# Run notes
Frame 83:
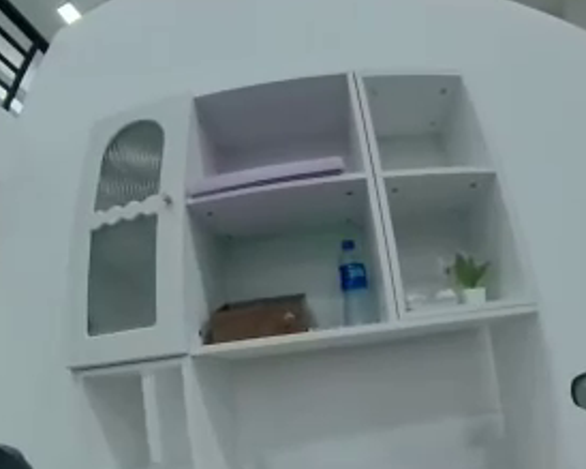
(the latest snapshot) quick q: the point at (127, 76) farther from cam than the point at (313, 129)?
Yes

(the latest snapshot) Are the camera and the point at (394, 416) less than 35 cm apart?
No

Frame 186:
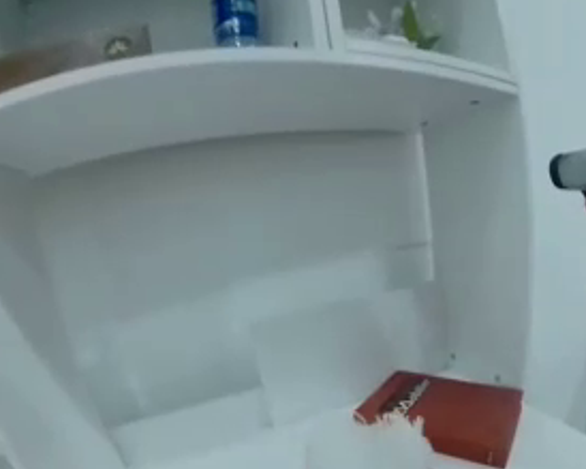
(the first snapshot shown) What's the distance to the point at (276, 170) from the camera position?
The photo places the point at (276, 170) at a depth of 72.1 cm.

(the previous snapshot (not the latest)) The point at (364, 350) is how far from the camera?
From the lens, the point at (364, 350) is about 78.4 cm away.

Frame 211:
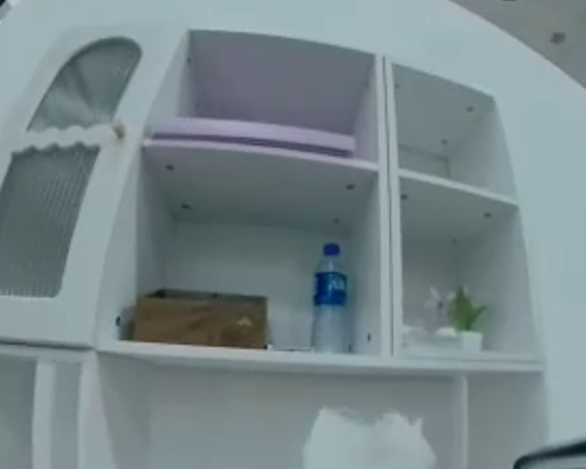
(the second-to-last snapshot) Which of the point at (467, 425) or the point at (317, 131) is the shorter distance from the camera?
Depth-wise, of the point at (467, 425) and the point at (317, 131), the nearer is the point at (467, 425).

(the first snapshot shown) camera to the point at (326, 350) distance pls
Relative to the camera, the point at (326, 350) sits at a depth of 80.4 cm.

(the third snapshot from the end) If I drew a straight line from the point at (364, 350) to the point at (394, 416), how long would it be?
In the real scene, the point at (364, 350) and the point at (394, 416) are separated by 19.5 cm, point to point.

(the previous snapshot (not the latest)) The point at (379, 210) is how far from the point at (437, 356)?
The segment joining the point at (437, 356) and the point at (379, 210) has a length of 34.0 cm.

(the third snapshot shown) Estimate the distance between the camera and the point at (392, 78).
Measured from the camera, the point at (392, 78) is 67.1 cm away.

